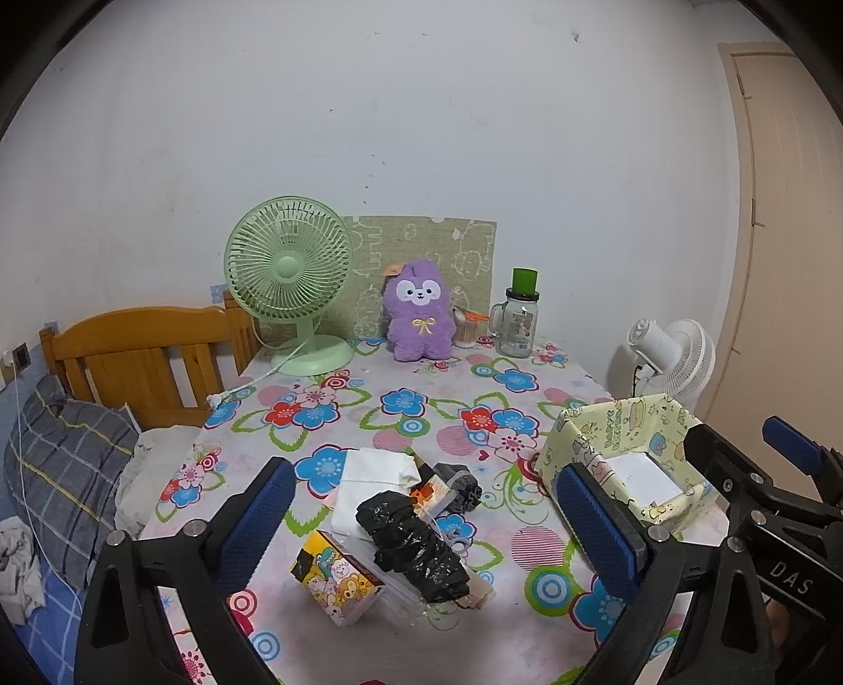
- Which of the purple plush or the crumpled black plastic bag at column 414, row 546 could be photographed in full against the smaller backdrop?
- The crumpled black plastic bag.
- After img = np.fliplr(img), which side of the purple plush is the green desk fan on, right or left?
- Right.
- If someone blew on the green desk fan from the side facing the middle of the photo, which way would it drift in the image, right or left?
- Left.
